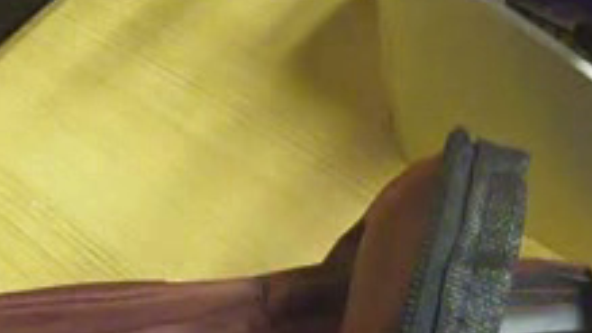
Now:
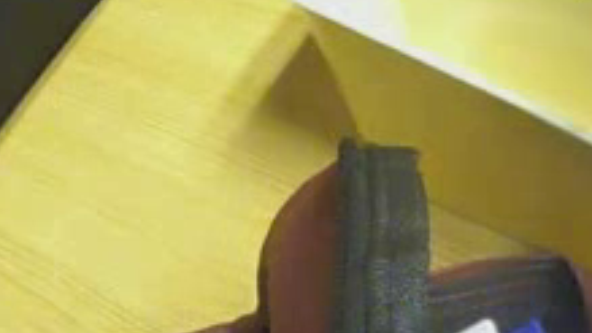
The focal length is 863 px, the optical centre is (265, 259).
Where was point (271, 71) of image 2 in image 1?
[301, 32]
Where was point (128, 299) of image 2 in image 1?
[108, 238]
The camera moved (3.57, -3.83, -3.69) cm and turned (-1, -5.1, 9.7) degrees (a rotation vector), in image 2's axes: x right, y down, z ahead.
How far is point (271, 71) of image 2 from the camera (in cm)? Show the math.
In image 1: (301, 32)
Lens distortion: too large to triangulate
Depth by eye ≈ 57.9 cm
